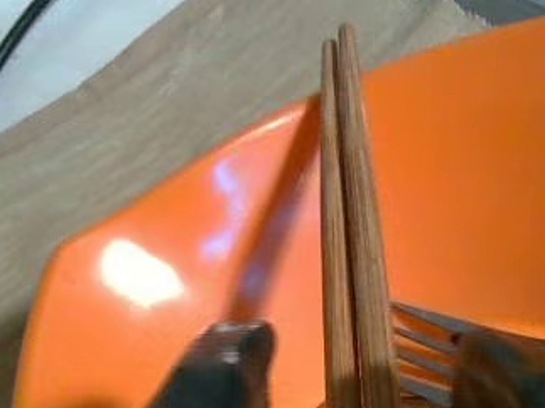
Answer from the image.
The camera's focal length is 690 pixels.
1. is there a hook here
No
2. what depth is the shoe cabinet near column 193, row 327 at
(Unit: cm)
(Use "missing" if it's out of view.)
missing
3. Locate any chopsticks and estimate the distance from the camera (cm). (Use "missing" if it's out of view.)
column 351, row 302, 12.7 centimeters
4. How far is the spot at pixel column 532, row 375 from me, looking through this camera? (Unit: cm)
7.8 centimeters
